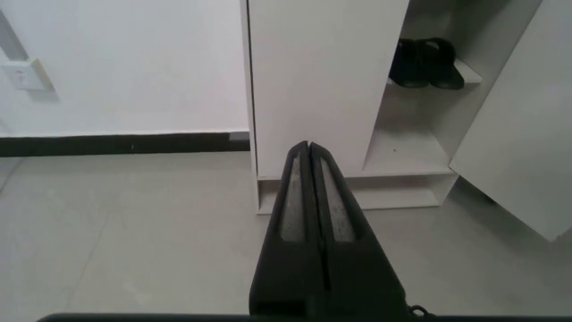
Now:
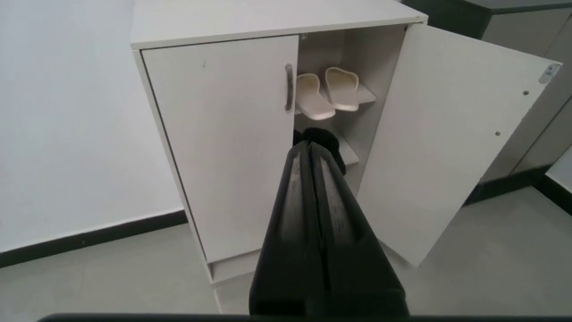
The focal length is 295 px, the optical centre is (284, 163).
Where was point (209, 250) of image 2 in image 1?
[267, 154]
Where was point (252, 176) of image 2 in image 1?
[346, 37]
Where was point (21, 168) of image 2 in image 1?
[82, 32]
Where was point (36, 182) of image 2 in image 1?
[94, 56]
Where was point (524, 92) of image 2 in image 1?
out of view
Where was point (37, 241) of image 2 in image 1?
[87, 134]
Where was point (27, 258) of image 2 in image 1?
[76, 152]
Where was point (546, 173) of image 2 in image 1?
out of view
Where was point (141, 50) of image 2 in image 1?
out of view
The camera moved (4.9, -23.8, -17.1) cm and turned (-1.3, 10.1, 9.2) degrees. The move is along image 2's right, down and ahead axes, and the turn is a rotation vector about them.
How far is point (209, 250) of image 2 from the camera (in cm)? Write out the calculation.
Same point in image 1: (267, 154)
Lens distortion: small
With the camera's turn undone = (267, 154) rotated by (1.3, -10.1, -9.2) degrees = (212, 154)
Disparity in y = 154 - 250 = -96 px
Pixels from centre = 154 - 163 = -9 px
Depth = (focal length · move down - pixels from centre · move ahead) / disparity = (295 · (-23.8) - (-9) · (-17.1)) / (-96) = (-7021 - 153.9) / (-96) = -7174.9 / (-96) = 74.7 cm
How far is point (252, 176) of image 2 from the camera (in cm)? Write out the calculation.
Same point in image 1: (346, 37)
Lens distortion: small
With the camera's turn undone = (346, 37) rotated by (1.3, -10.1, -9.2) degrees = (272, 27)
Disparity in y = 27 - 176 = -149 px
Pixels from centre = 27 - 163 = -136 px
Depth = (focal length · move down - pixels from centre · move ahead) / disparity = (295 · (-23.8) - (-136) · (-17.1)) / (-149) = (-7021 - 2325.6) / (-149) = -9346.6 / (-149) = 62.7 cm
